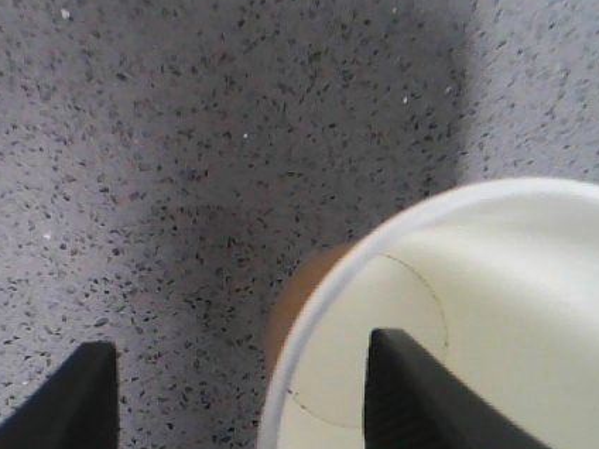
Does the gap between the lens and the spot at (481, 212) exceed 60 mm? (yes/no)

yes

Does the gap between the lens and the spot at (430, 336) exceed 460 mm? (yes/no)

no

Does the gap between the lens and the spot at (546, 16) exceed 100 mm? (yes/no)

yes

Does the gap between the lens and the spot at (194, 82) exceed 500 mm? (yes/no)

no

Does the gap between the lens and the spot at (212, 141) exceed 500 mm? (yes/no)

no

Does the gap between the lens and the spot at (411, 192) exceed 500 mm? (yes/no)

no

